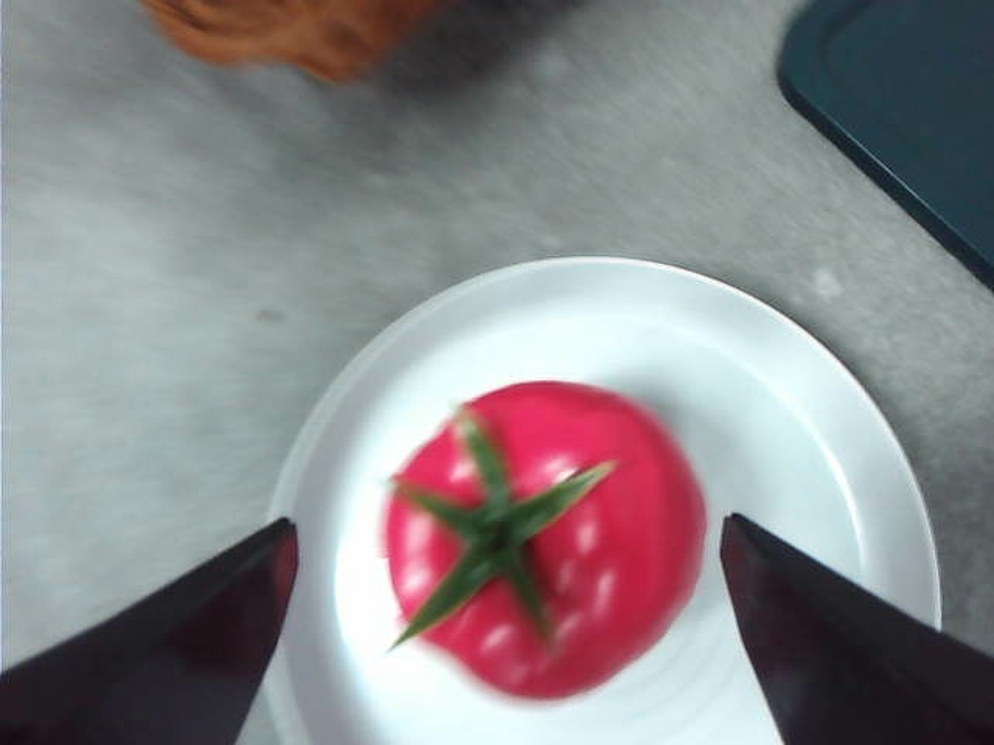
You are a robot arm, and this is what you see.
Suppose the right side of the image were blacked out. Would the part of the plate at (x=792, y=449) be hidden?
yes
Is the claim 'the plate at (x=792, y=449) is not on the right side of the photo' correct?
no
